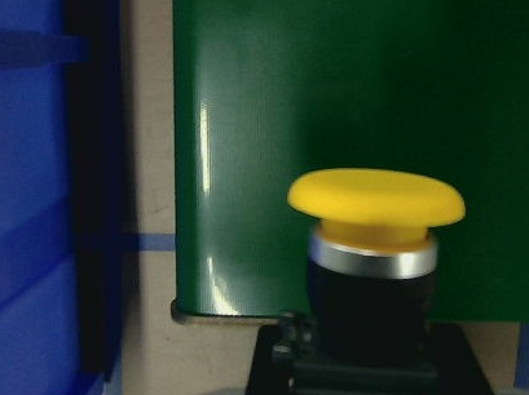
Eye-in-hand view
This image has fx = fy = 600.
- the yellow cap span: 40 mm.
